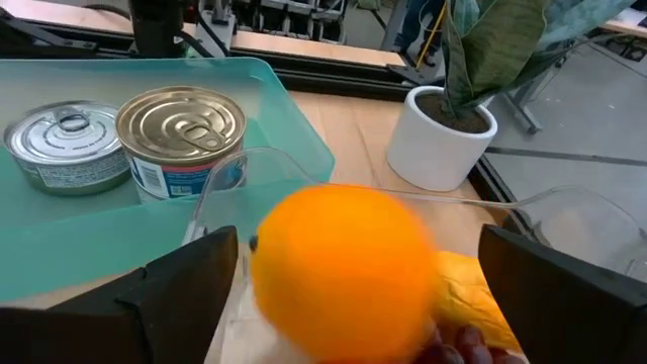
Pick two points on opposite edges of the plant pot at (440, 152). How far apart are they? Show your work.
Physical size ~ 8.6 cm
Opposite edges: (397, 123), (477, 158)
Size in pixels = sqrt((477 - 397)**2 + (158 - 123)**2) = 87 px
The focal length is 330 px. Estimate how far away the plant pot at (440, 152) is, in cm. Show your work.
Depth = focal length * physical size / size in pixels = 330 * 8.6 / 87 = 32.6 cm
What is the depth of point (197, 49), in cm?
40.1
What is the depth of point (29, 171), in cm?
24.2
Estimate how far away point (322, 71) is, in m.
0.482
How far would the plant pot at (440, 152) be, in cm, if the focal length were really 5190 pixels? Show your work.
Depth = focal length * physical size / size in pixels = 5190 * 8.6 / 87 = 513.0 cm
